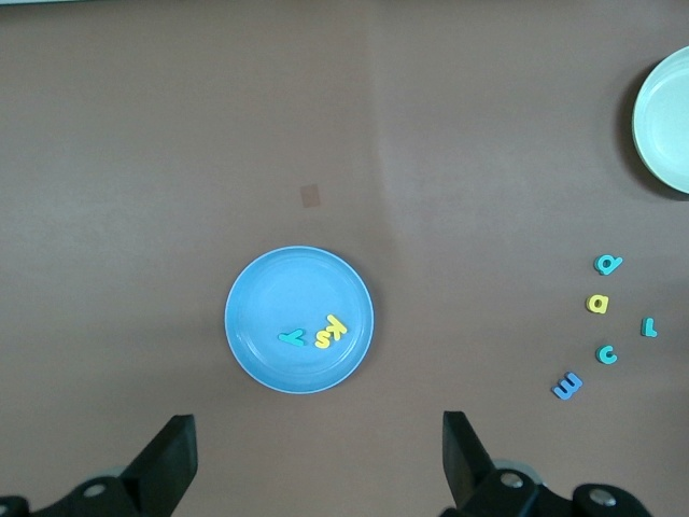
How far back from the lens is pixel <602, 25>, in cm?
~55.2 cm
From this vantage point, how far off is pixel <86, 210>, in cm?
~57.2 cm
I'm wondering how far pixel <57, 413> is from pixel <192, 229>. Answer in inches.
~12.8 in
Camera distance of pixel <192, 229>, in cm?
~57.2 cm
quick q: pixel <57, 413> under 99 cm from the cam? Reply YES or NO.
YES
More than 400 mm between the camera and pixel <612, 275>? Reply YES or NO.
YES
